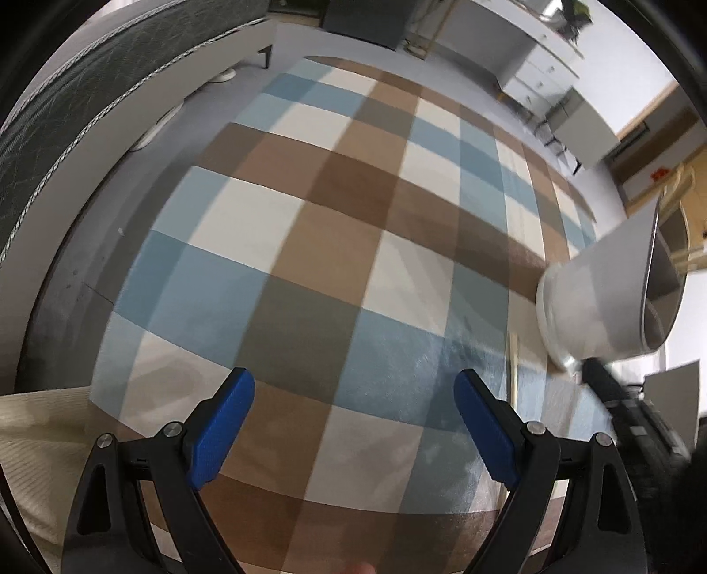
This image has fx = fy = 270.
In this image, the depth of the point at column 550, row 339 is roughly 19.3 centimeters.
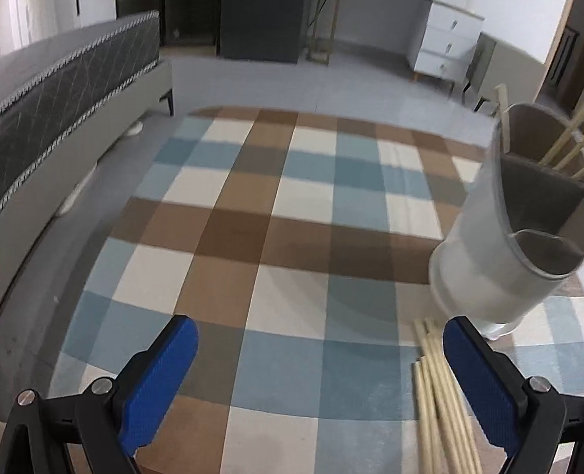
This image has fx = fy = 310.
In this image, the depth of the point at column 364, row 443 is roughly 18.1 centimeters.
